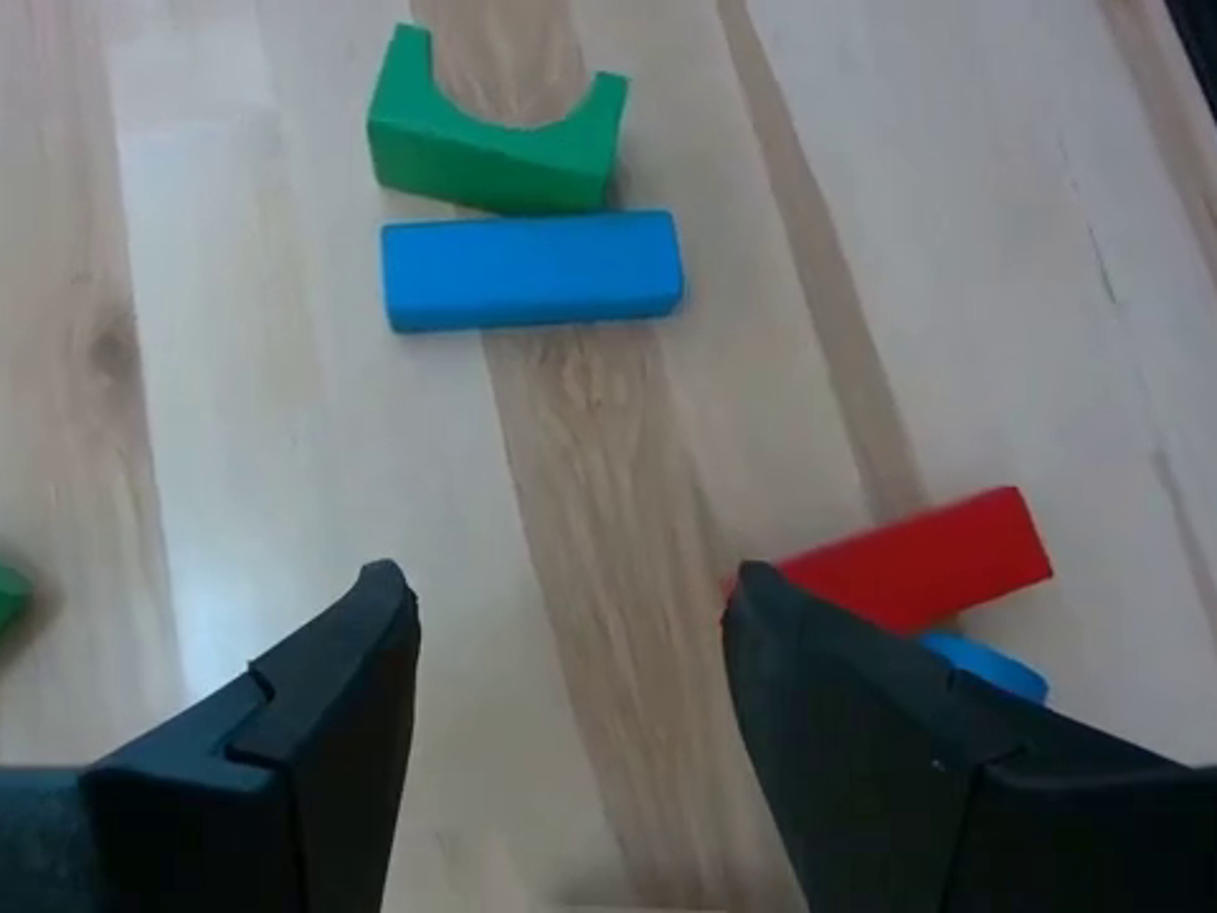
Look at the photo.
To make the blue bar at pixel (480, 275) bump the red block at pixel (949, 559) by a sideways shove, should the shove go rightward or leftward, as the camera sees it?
rightward
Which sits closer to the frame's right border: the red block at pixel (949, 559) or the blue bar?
the red block
